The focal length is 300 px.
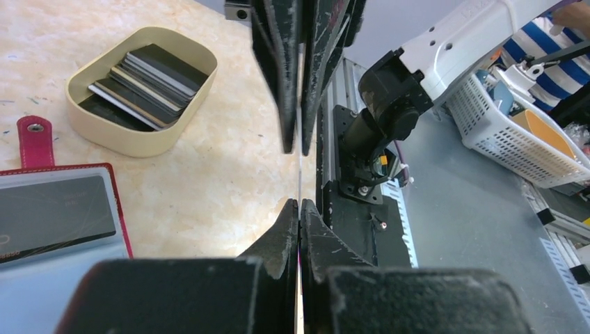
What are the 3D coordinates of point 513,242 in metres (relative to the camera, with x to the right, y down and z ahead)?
(0.382, 0.135, 0.532)

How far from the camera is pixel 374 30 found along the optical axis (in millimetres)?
650

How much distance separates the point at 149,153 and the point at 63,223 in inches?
3.93

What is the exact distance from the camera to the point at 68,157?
26.9 cm

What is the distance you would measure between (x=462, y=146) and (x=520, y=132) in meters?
0.12

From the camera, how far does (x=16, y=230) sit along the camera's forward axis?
20.4 centimetres

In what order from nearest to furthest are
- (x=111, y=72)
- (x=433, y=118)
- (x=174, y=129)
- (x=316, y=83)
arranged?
(x=316, y=83) → (x=174, y=129) → (x=111, y=72) → (x=433, y=118)

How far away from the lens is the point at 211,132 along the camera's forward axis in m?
0.37

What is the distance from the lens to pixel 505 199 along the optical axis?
0.62 meters

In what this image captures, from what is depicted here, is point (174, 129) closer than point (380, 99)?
Yes

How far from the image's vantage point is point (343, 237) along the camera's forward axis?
359 millimetres

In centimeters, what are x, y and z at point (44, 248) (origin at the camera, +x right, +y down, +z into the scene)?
(-17.7, 5.7, 20.6)

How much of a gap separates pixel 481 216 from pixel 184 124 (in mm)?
517

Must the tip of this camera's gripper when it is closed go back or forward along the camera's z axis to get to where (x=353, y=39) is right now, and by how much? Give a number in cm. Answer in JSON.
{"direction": "forward", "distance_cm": 3.0}

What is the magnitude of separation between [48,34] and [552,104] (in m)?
1.68

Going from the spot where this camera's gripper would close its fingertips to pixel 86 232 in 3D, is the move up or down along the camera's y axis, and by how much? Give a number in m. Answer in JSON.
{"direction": "down", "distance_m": 0.030}

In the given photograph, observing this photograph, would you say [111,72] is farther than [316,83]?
Yes

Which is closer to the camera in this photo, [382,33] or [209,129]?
[209,129]

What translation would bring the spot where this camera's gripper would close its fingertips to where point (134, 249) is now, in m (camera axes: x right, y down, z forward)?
(-0.138, 0.049, 0.099)

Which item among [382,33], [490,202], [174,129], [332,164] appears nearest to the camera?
[174,129]

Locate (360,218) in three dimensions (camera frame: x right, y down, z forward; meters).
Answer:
(0.079, 0.067, 0.392)

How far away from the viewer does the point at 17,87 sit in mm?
288

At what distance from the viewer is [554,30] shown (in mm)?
1261

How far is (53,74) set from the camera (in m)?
0.32

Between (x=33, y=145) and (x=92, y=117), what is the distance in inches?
1.97

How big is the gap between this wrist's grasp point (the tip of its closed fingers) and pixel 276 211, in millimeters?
197

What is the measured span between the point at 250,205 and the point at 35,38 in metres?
0.30
